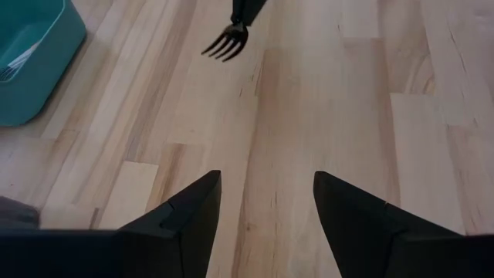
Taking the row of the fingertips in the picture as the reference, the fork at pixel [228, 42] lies above it.
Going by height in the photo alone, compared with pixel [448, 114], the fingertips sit lower.
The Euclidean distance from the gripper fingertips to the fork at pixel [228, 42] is 0.141 metres.
